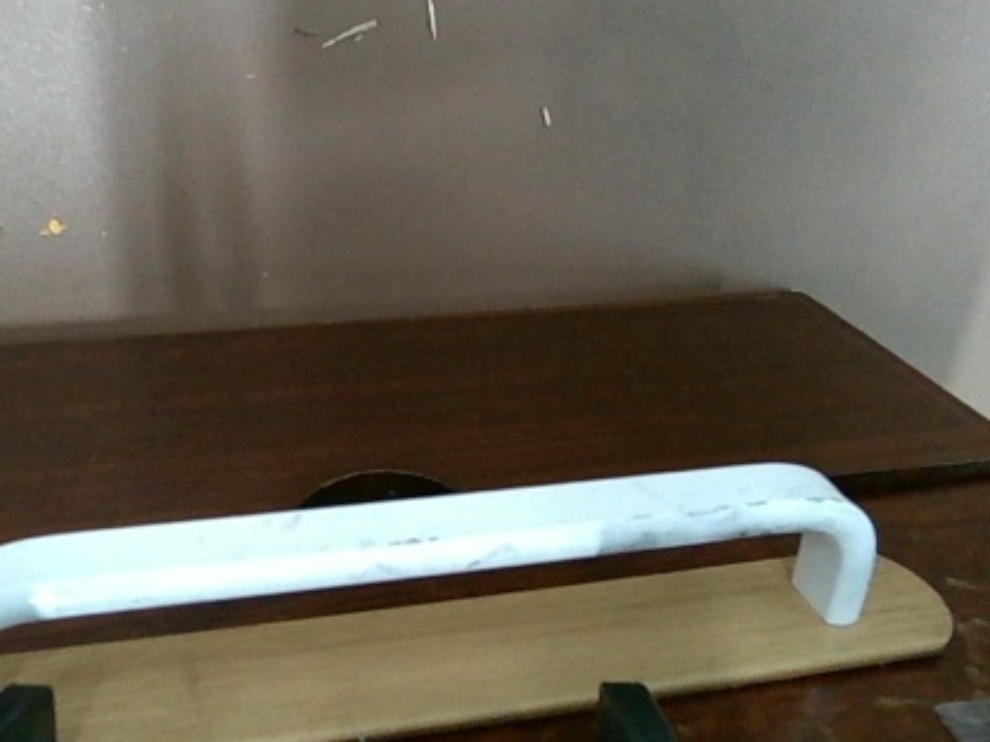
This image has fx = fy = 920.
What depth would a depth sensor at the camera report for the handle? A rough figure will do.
~5 inches.
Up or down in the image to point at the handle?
Up.
